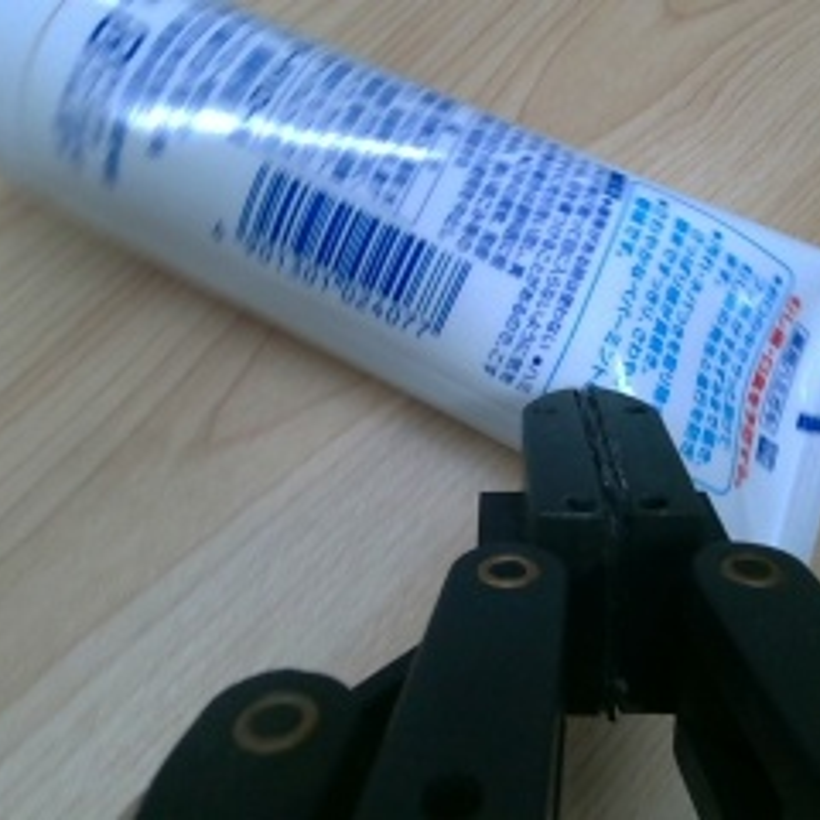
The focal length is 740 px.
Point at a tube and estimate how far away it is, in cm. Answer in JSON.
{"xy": [466, 240], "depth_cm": 10.5}
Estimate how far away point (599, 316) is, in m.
0.107
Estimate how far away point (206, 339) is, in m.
0.127
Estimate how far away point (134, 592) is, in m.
0.113
